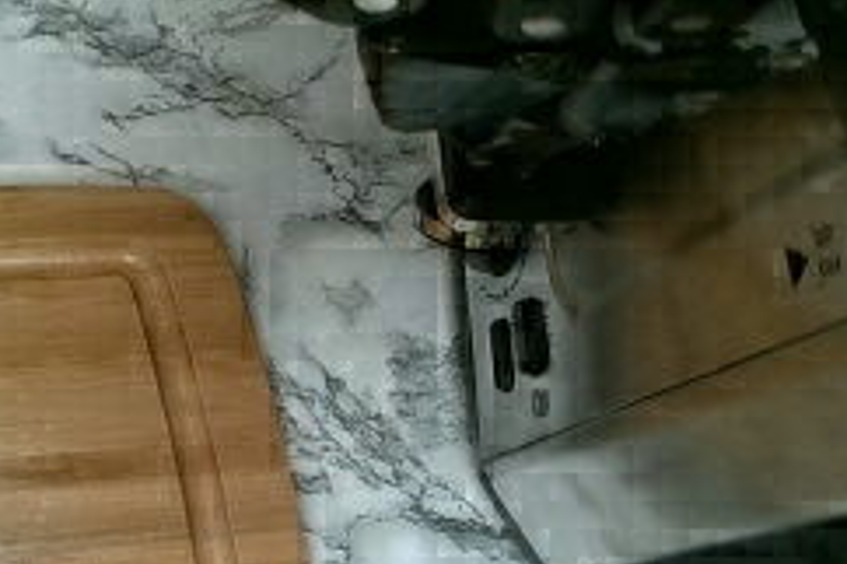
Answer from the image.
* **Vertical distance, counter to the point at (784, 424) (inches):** 5.0
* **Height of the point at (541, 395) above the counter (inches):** 2.4
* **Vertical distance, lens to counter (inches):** 10.5
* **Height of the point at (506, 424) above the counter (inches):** 1.7
